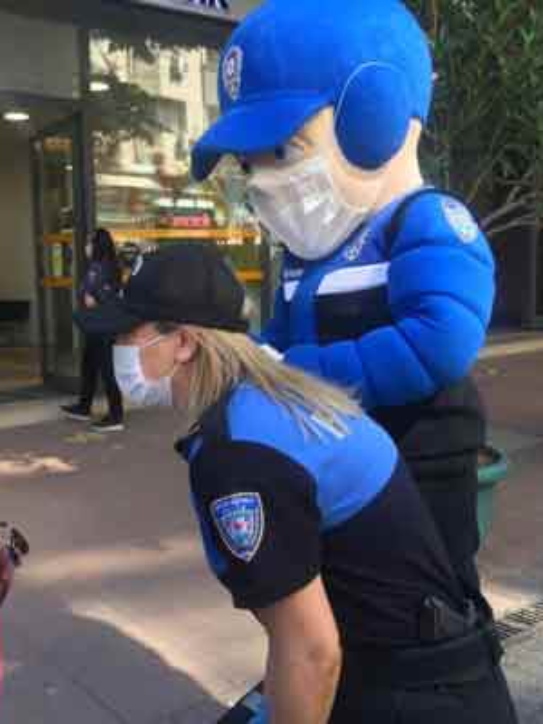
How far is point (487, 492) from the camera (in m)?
3.43
